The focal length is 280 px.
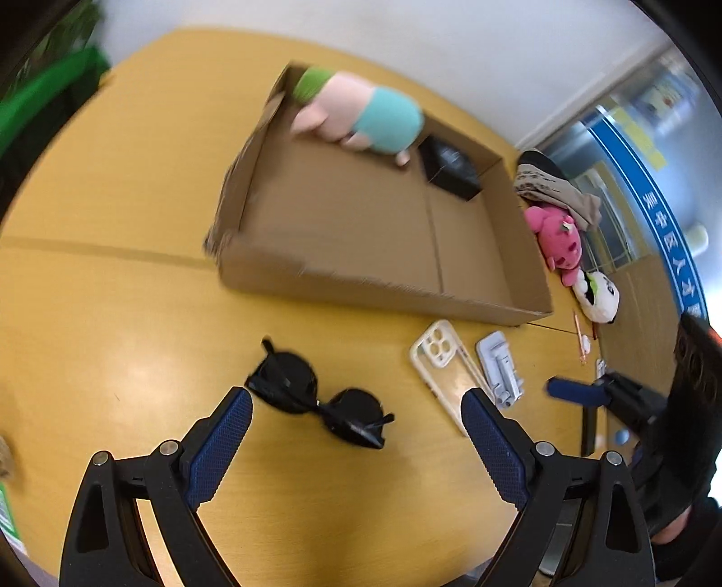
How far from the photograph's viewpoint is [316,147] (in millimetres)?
333

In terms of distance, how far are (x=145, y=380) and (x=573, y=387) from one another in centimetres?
34.4

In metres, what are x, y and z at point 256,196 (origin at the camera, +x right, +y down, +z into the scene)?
(-0.109, -0.124, 0.270)

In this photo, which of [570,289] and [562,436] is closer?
[562,436]

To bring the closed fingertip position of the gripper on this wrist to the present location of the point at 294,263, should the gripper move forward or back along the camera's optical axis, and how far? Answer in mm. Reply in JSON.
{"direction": "forward", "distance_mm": 52}

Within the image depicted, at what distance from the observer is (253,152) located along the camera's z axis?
0.761 feet

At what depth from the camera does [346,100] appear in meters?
0.278

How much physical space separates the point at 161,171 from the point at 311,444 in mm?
336

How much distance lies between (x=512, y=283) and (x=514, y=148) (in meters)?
0.812

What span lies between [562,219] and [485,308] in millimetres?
472

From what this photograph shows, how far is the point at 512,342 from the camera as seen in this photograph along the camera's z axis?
396 mm

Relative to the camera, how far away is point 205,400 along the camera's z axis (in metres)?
0.199

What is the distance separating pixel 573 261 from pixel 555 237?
0.253 feet

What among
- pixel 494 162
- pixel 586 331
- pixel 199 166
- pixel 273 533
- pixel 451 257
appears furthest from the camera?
pixel 586 331

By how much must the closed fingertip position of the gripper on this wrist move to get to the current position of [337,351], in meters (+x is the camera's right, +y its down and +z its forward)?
(-0.018, 0.005, 0.135)

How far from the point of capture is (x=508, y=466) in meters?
0.068

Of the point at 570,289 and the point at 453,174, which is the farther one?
the point at 570,289

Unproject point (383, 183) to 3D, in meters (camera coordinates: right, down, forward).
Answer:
(0.039, -0.182, 0.366)

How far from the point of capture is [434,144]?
0.396 metres

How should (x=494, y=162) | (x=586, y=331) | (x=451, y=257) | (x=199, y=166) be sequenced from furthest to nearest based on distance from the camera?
(x=586, y=331) > (x=494, y=162) > (x=451, y=257) > (x=199, y=166)

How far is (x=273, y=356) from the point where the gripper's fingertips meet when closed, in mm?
120

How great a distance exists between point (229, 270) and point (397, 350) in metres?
0.190

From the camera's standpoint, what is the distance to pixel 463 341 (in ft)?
1.130

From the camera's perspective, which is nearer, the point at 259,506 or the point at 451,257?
the point at 259,506

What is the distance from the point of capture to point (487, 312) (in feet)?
0.983

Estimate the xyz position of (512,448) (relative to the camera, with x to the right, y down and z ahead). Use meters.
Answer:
(0.049, 0.044, 0.070)

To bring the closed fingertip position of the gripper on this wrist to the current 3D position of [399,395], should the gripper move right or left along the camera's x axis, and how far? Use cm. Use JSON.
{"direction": "right", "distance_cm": 4.5}
